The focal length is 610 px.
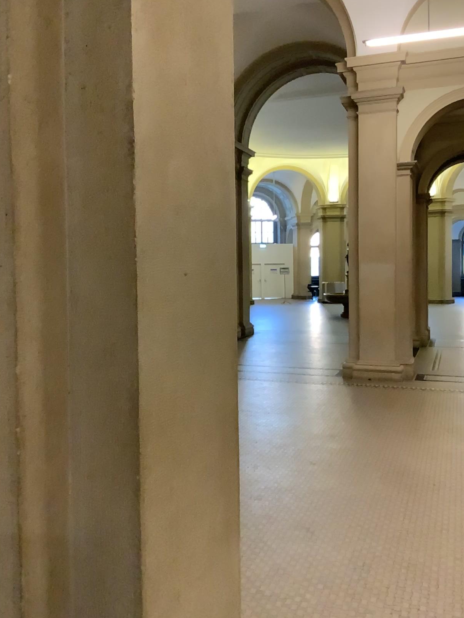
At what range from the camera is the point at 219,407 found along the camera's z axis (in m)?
1.88

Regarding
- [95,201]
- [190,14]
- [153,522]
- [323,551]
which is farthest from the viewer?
[323,551]

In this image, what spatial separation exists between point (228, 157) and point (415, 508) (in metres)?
3.21

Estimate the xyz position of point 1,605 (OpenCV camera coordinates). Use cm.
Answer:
(-48, 62, 131)

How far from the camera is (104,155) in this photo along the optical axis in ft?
4.46

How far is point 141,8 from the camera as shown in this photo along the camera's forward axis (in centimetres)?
137

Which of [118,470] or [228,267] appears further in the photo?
[228,267]

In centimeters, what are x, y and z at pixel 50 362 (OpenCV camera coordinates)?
(-41, 12, 137)

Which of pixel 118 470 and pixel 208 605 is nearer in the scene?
pixel 118 470

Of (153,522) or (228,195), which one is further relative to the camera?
(228,195)

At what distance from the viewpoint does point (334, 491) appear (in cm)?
449

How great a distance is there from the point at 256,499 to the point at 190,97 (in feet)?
10.9

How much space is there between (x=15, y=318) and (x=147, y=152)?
483 millimetres

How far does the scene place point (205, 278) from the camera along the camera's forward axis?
1.72m

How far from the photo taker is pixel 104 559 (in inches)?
56.5

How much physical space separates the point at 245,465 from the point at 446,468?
158 centimetres

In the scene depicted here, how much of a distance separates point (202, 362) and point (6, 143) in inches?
31.2

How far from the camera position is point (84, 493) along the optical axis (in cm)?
141

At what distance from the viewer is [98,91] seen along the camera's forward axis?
135 centimetres

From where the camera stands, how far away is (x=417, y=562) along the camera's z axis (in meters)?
3.45

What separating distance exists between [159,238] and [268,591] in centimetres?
236

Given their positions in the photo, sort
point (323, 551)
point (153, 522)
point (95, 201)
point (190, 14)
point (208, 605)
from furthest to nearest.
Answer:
point (323, 551), point (208, 605), point (190, 14), point (153, 522), point (95, 201)

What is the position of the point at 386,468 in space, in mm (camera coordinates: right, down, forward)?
(1218, 1256, 4899)
